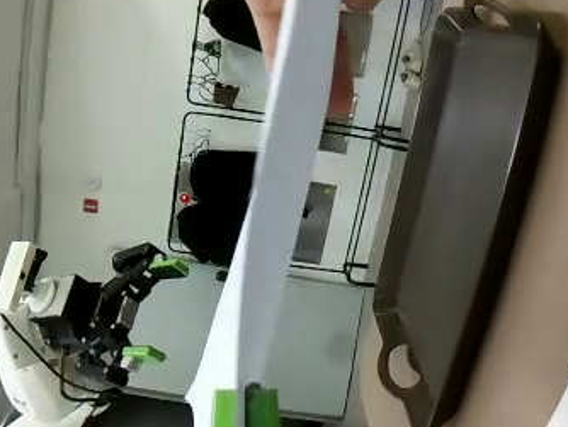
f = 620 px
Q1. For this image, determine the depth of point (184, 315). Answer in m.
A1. Depth: 5.313 m.

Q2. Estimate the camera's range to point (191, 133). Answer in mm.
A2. Estimated at 4721 mm.

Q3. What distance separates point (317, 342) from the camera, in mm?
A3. Maybe 5186 mm.

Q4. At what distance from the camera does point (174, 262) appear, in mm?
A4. 616 mm from the camera.

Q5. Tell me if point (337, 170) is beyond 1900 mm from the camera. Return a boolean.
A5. True

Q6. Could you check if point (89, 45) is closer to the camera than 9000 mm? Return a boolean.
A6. True

